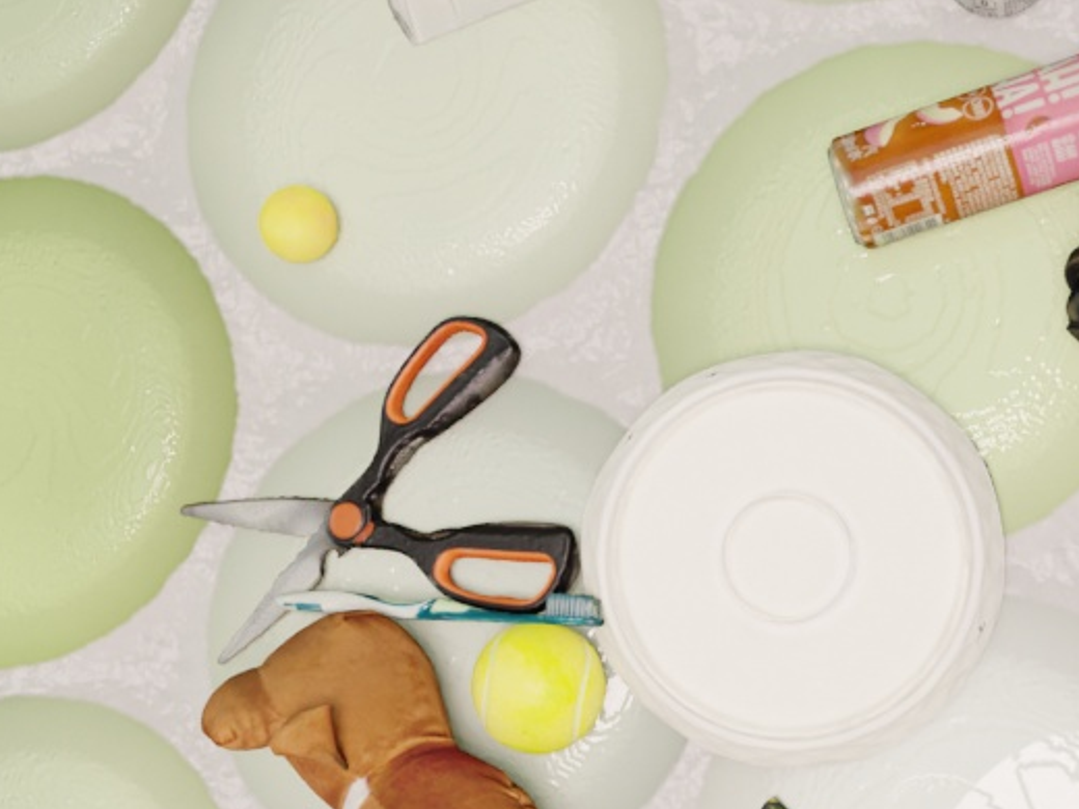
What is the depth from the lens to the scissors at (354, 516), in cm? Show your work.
Opposite edges: (220, 654), (578, 568)
Physical span across the view ≈ 18.9 cm
Apparent span = √((578 − 220)² + (654 − 568)²) = 368 px
Focal length ≈ 1900 px
Distance = focal length × physical span / apparent span = 1900 × 18.9 / 368 = 97.6 cm
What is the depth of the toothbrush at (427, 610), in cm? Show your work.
Opposite edges: (281, 598), (601, 612)
Physical span across the view ≈ 15.7 cm
Apparent span = √((601 − 281)² + (612 − 598)²) = 320 px
Distance = focal length × physical span / apparent span = 1900 × 15.7 / 320 = 93.2 cm
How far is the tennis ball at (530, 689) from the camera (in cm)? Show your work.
Opposite edges: (470, 687), (607, 687)
Physical span across the view ≈ 6.7 cm
Apparent span = 607 − 470 = 137 px
Distance = focal length × physical span / apparent span = 1900 × 6.7 / 137 = 92.9 cm
